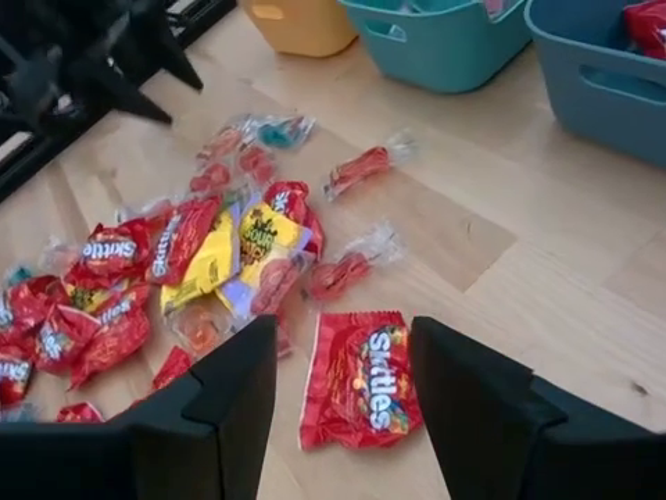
If this image were rotated 180 degrees, which side of the glossy red packet near (122, 334) would the gripper be on, right or left?
Answer:
Left.
With the picture turned half a revolution, where would the glossy red packet near (122, 334) lie relative to the gripper, left or right?
Answer:
Right.
If this photo were rotated 180 degrees, which side would the darker teal bin near (655, 109) be on, right or left?
Answer:
Left.
Suppose a fan blew on the darker teal bin near (655, 109) from the side that faces away from the centre of the picture. Which way would it get pushed, left or right?
Answer:
Left.
